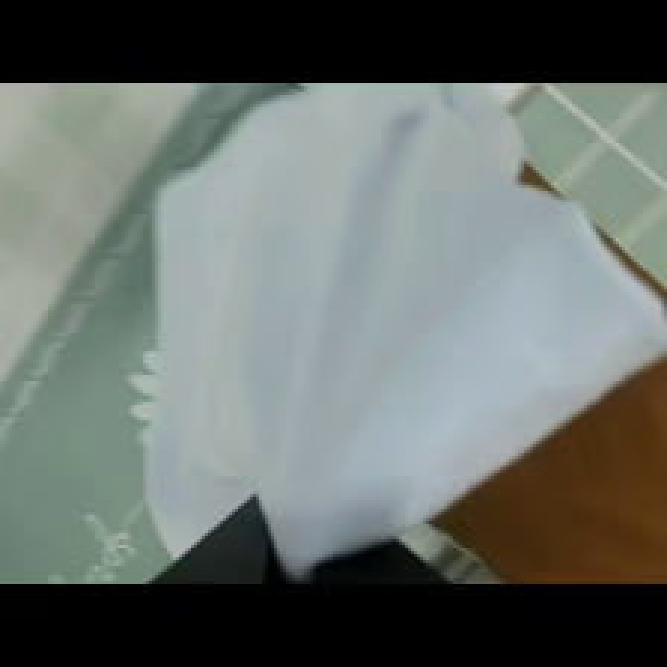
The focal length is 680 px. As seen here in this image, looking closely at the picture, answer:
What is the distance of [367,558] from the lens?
5.61 inches

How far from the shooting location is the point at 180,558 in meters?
0.14
